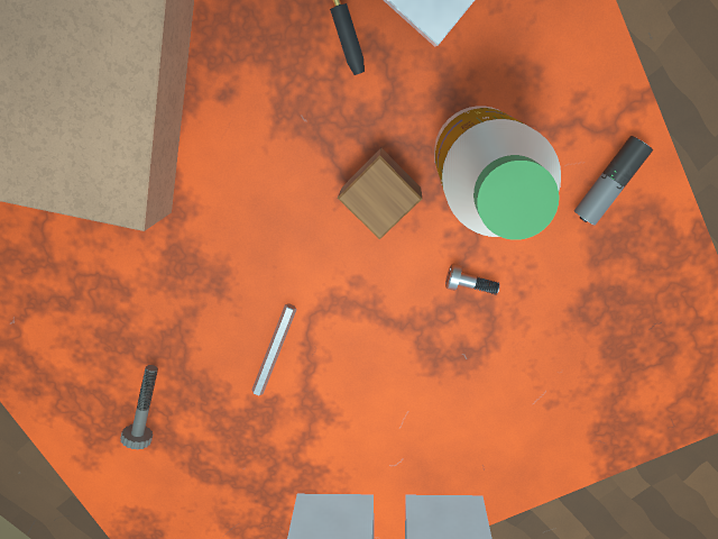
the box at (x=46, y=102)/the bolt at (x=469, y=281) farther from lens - the bolt
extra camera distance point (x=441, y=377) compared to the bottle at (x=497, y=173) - 0.17 metres
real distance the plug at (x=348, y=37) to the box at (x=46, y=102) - 0.15 metres
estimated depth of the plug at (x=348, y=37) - 0.33 metres
